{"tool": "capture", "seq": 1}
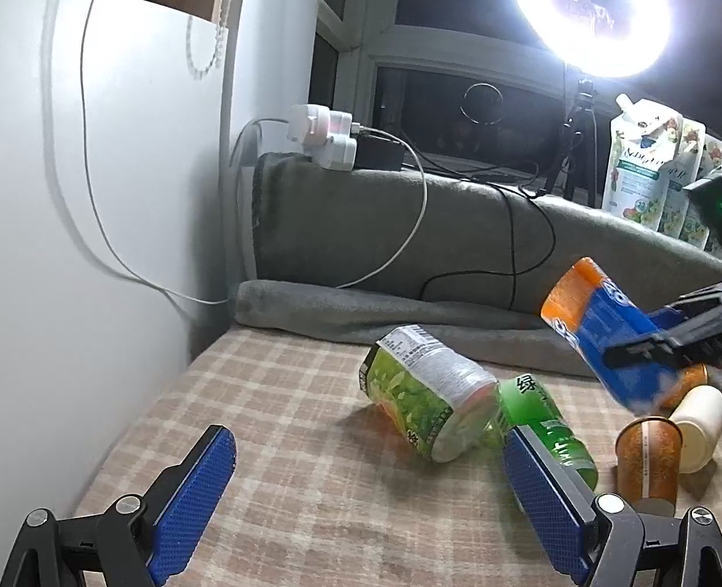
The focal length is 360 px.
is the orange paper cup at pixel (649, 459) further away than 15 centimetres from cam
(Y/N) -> Y.
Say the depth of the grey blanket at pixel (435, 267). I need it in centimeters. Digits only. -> 42.4
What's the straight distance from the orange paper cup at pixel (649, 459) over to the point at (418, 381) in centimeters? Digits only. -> 20.4
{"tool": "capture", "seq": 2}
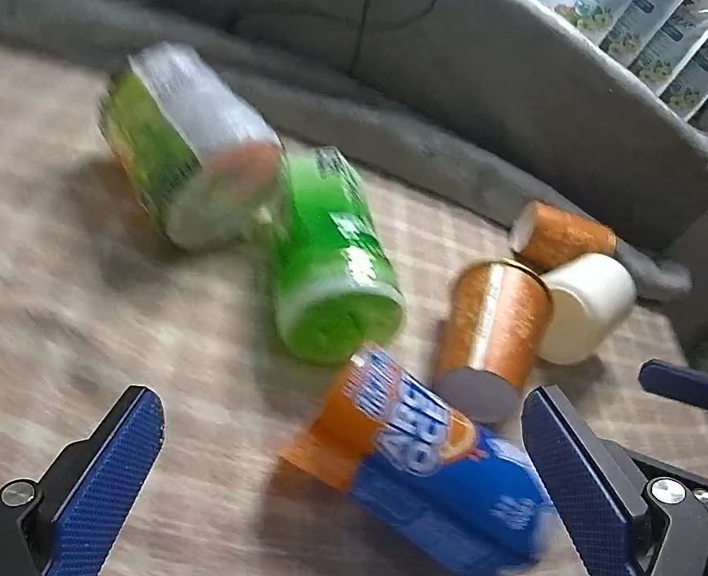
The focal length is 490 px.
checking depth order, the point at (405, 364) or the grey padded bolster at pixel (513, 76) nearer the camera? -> point at (405, 364)
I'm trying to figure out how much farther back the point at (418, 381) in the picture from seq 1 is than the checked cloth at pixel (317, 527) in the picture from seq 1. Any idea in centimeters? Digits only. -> 5.4
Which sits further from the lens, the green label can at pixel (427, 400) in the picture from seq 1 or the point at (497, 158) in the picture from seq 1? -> point at (497, 158) in the picture from seq 1
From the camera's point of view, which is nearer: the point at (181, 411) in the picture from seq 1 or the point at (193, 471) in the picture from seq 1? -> point at (193, 471) in the picture from seq 1
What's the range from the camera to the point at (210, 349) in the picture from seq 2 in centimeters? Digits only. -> 23.4
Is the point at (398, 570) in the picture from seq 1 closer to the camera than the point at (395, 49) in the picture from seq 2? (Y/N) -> Y.
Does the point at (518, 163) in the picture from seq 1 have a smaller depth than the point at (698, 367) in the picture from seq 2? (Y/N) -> N.
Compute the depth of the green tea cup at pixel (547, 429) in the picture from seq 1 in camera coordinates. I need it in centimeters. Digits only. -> 22.5
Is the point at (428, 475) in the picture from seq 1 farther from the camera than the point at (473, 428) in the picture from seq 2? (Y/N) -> Y.
